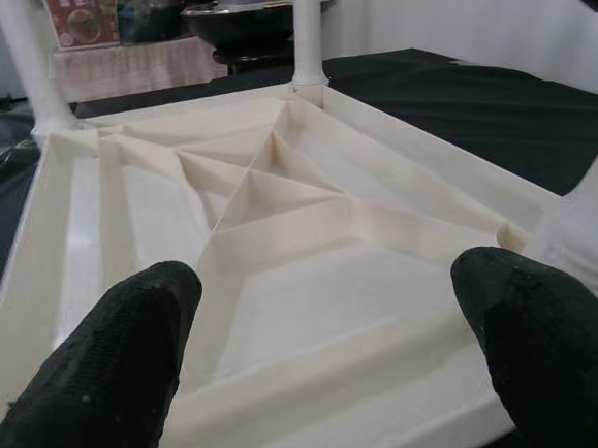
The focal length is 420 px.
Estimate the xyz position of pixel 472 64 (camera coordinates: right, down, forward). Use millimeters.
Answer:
(291, -268, 699)

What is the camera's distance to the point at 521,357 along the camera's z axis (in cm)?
7.4

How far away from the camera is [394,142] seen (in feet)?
1.222

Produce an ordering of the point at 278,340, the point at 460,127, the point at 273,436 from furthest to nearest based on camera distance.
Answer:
the point at 460,127 > the point at 278,340 > the point at 273,436

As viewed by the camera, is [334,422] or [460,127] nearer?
[334,422]

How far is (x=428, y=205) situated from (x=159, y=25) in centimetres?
104.2

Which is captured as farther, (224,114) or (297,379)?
(224,114)

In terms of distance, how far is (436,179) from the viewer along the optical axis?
285 millimetres

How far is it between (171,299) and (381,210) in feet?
0.625

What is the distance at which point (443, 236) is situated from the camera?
23.6cm

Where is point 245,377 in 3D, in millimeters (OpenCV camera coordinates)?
(-21, 61, 165)

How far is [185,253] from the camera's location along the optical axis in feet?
0.865

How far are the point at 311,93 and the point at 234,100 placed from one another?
0.299ft

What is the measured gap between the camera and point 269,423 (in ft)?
0.502

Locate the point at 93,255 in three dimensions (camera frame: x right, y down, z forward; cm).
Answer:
(-12.8, 2.0, 26.1)

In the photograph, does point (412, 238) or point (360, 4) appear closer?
point (412, 238)

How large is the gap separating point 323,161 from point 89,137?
235 mm

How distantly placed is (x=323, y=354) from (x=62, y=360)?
126 mm

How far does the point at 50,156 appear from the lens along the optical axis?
0.376m

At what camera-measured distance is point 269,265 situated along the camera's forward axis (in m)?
0.247

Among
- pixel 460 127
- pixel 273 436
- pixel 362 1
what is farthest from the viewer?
pixel 362 1

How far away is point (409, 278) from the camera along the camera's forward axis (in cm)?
23.0

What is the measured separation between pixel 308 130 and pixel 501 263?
1.187 ft
